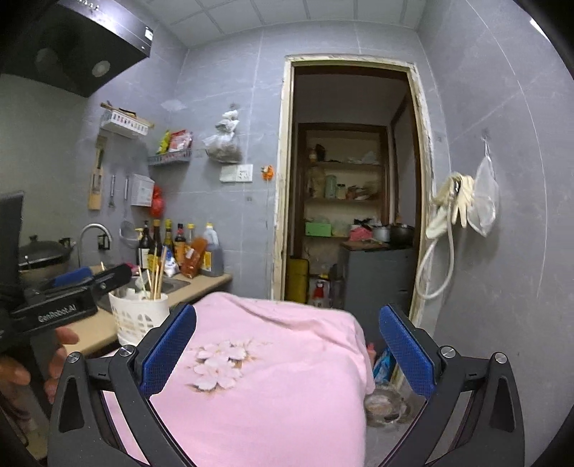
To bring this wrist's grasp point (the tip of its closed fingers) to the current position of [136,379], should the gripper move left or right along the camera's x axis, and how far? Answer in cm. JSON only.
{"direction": "left", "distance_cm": 5.4}

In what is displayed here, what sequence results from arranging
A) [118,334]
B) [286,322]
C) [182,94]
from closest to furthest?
[118,334] < [286,322] < [182,94]

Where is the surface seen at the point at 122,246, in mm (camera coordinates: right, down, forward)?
(-840, 37, 921)

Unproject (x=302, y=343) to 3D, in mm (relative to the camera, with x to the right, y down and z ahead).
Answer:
(43, 243, 475)

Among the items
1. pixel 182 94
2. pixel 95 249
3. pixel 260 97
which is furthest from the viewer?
pixel 182 94

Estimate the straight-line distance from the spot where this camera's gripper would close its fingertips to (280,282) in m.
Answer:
0.940

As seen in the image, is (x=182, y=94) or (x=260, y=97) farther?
(x=182, y=94)

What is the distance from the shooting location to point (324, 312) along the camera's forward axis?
0.607 m

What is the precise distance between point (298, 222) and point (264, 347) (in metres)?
1.829

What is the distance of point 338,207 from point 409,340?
7.413 ft

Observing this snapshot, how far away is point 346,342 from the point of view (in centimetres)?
45.1

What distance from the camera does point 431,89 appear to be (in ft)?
2.543

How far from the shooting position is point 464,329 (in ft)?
1.964

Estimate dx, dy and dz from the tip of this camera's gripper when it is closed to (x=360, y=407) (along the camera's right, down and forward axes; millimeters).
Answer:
(120, 234, 135)

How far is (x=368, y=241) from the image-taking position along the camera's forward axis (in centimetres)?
146.8

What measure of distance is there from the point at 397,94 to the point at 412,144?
20.94 inches

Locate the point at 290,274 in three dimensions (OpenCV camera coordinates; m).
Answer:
(0.052, 0.316, 2.015)

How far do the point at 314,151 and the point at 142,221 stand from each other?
71.52 inches

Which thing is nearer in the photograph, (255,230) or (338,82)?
(255,230)

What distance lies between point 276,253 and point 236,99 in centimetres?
86.5

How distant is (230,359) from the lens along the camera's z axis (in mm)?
396

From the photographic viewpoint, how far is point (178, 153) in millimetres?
991

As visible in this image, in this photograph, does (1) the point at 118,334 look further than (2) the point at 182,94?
No

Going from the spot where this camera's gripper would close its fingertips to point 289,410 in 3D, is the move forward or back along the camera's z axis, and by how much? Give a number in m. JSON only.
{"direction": "forward", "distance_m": 0.135}

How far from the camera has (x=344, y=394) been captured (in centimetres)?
29.2

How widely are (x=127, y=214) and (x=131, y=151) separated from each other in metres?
0.341

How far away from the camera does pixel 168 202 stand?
3.754ft
